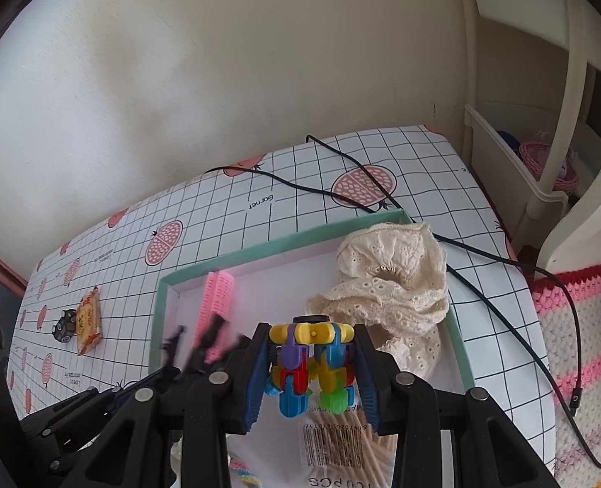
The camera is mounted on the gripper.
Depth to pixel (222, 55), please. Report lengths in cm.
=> 28
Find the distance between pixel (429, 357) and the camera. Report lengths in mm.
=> 131
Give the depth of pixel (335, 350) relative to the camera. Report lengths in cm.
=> 10
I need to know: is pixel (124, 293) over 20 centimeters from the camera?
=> yes
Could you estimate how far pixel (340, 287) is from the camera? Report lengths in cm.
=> 15
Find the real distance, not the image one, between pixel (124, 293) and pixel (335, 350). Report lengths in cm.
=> 31
